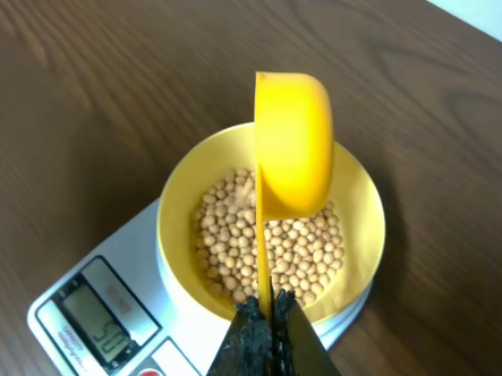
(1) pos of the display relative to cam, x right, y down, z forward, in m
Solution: (-0.094, 0.082, 0.227)
